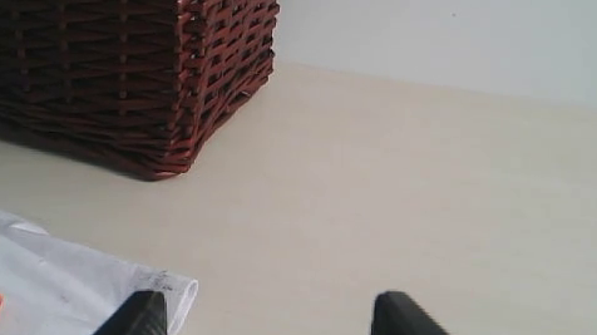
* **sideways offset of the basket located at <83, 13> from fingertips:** Left by 4.6 in
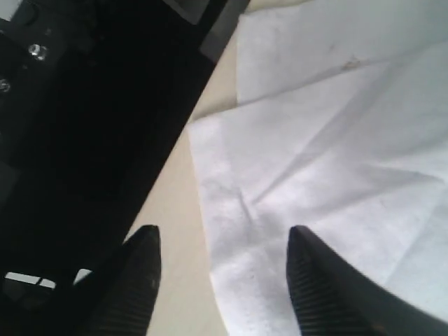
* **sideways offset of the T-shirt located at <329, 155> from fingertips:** Right by 2.0 in
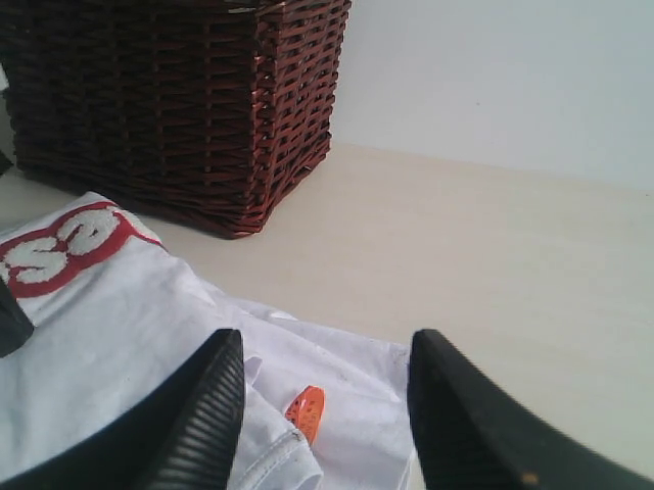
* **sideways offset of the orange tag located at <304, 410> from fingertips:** Left by 0.4 in
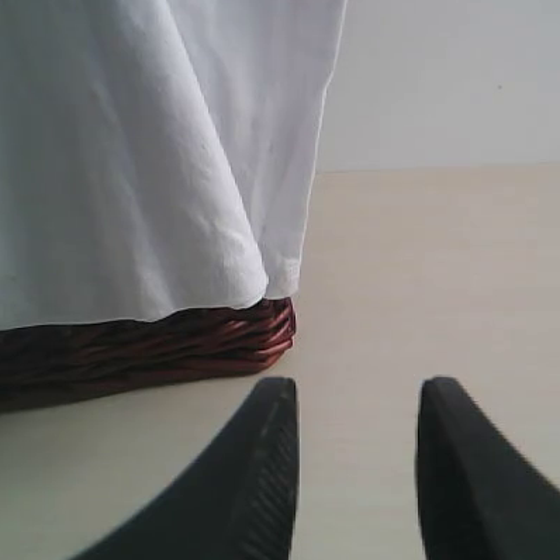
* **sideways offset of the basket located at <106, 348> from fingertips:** Left by 5.6 in
